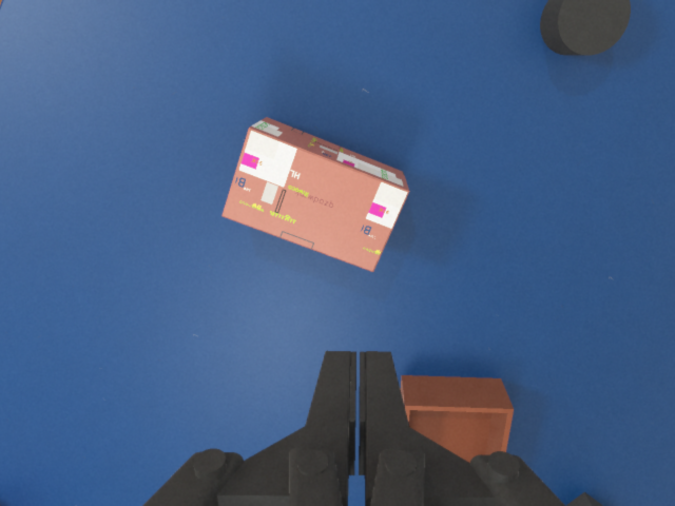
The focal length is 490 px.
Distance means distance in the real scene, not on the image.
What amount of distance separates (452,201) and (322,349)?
126 millimetres

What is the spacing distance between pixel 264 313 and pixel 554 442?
220 millimetres

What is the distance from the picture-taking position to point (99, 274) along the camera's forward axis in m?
0.306

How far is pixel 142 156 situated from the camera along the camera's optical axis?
278 mm

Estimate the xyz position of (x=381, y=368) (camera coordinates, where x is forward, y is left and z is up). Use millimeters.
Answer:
(97, -9, -23)

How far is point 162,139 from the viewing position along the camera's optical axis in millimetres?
274

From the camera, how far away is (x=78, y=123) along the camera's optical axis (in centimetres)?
27.3

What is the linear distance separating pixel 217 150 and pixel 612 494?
0.364m

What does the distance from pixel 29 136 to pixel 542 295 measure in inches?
12.13

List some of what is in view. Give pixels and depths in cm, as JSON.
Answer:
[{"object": "tray", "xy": [455, 425], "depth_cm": 33.2}, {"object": "cap", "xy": [583, 25], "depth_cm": 21.8}, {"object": "box", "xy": [315, 194], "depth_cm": 23.5}]

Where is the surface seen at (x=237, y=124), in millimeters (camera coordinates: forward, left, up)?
(268, 53, 69)

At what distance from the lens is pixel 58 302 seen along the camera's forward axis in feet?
1.034

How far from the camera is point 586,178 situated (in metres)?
0.268

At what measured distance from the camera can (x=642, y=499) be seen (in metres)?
0.352

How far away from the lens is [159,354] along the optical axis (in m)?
0.326
